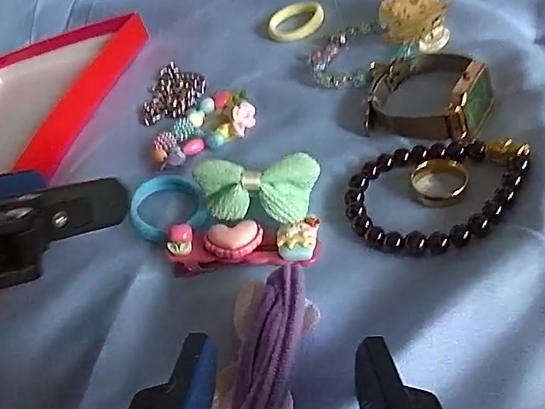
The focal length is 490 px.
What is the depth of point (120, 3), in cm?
44.7
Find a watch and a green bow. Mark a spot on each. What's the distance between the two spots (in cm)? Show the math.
Watch: pixel (470, 98), depth ≈ 18.4 cm
Green bow: pixel (286, 184), depth ≈ 17.2 cm
Offset in the image plane ≈ 8.4 cm
Depth offset = 18.4 - 17.2 = 1.2 cm
Total distance = √(offset in the image plane² + depth offset²) = √(8.4² + 1.2²) = 8.5 cm
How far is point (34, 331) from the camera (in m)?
0.19
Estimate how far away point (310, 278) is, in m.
0.17
